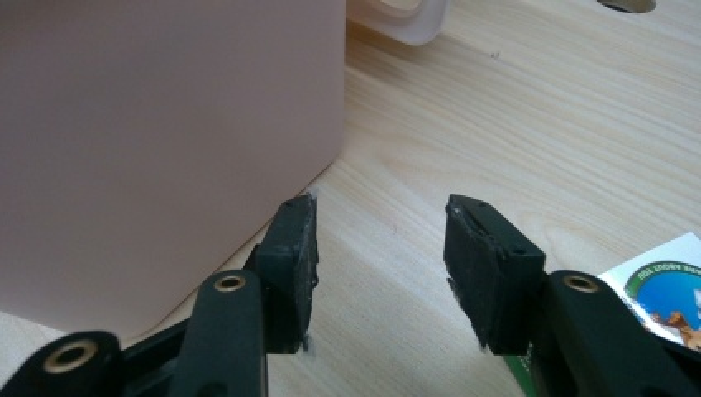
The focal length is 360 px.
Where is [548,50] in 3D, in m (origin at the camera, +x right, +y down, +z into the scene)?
(0.144, -0.107, 0.259)

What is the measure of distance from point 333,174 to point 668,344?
0.153 m

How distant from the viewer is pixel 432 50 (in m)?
0.257

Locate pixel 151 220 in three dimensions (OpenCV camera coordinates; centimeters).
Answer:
(-6.4, 0.7, 11.5)

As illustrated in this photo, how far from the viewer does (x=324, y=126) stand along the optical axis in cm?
17.1

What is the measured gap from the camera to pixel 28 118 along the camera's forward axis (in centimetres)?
7.3

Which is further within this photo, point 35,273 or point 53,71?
point 35,273

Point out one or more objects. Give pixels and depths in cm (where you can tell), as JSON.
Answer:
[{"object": "pink wall", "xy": [166, 124], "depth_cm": 10.1}, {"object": "printed sticker", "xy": [660, 290]}]

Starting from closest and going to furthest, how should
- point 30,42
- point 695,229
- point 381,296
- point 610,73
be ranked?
point 30,42
point 381,296
point 695,229
point 610,73

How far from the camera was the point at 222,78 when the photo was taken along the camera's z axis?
0.355ft

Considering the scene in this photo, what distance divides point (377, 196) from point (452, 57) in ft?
0.434

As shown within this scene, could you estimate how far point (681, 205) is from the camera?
0.186 meters

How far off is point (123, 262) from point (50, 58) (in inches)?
2.63

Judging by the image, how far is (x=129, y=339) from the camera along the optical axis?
0.459 feet

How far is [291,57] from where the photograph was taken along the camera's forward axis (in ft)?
0.418

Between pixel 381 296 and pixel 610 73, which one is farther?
pixel 610 73

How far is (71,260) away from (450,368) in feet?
0.441

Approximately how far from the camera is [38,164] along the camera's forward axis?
7.9 cm
